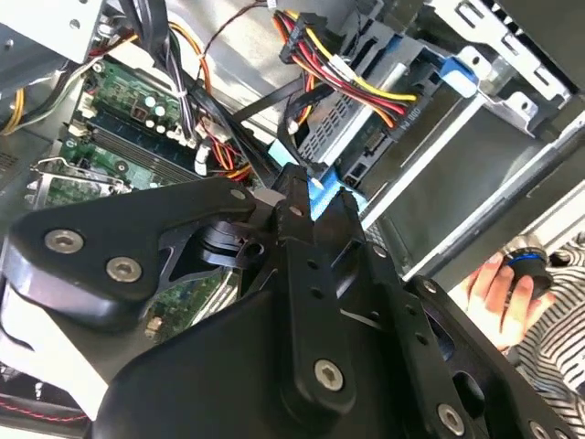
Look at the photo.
**distance camera point 435,209
Tell me briefly.**
24.8cm or so.

**Report the depth value at point 580,177. Tell me briefly.**
Estimated at 17.3cm.

**Point 508,312 vs the blue connector seen at 319,192: how much deeper into the scene is the first? Tell me briefly.**
It's 21.1cm farther away.

**Measure how far the blue connector seen at 319,192 and point 435,209 are from each other. Tell me briefly.**
Estimated: 10.0cm.

